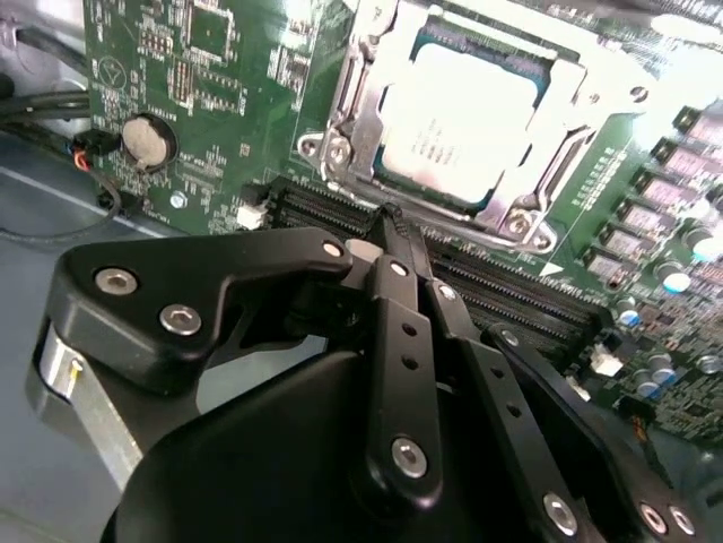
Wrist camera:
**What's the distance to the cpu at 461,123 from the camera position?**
The estimated depth of the cpu at 461,123 from the camera is 5.7 in.

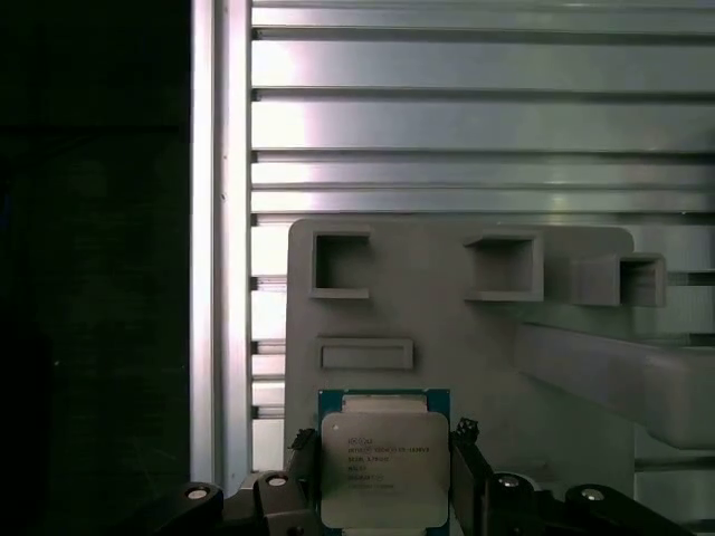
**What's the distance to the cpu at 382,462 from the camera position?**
The estimated depth of the cpu at 382,462 from the camera is 5.7 in.

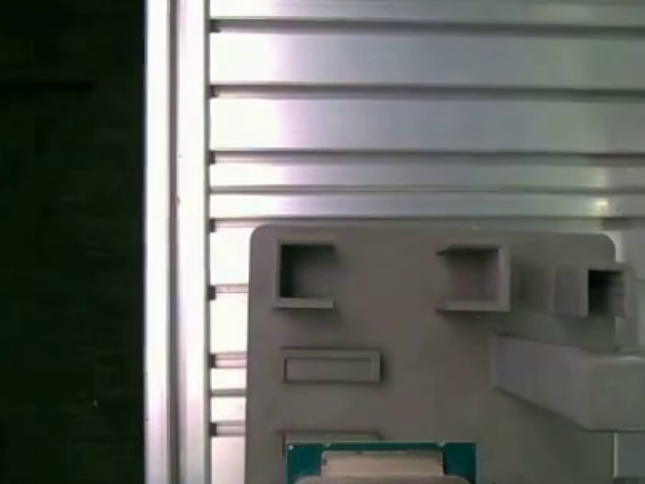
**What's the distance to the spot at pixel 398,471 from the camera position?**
The estimated depth of the spot at pixel 398,471 from the camera is 5.8 in.

